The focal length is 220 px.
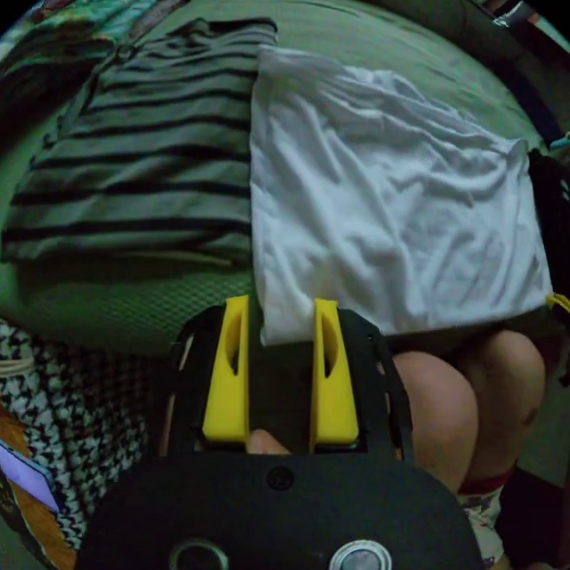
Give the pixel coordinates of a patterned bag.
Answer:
(23, 416)

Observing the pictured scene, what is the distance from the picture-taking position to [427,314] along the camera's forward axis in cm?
24.0

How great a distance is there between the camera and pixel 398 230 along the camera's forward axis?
0.238m

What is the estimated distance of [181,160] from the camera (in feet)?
0.595

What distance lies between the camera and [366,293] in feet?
0.738

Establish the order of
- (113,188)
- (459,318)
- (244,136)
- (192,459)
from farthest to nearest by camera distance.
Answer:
(459,318) → (244,136) → (113,188) → (192,459)

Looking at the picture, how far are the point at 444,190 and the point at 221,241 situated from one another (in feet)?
1.004

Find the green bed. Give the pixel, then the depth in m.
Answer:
(110, 299), 0.185 m

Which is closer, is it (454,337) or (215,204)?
(215,204)

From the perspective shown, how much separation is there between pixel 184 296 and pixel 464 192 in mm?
411

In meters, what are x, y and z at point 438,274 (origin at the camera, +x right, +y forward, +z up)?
(0.199, 0.245, 0.019)

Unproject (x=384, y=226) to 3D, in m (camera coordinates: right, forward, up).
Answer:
(0.112, 0.233, 0.069)

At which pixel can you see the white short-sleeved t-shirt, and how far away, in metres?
(391,198), 0.239 metres

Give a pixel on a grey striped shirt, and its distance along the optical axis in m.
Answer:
[141, 152], 0.175 m

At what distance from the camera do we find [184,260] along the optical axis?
0.647ft

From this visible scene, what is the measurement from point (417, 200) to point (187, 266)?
28.3cm

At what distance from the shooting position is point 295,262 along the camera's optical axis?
20.8cm

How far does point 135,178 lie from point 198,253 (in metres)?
0.101

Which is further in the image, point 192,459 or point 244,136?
point 244,136

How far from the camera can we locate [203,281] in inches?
8.06

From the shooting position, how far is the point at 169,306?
20.0cm
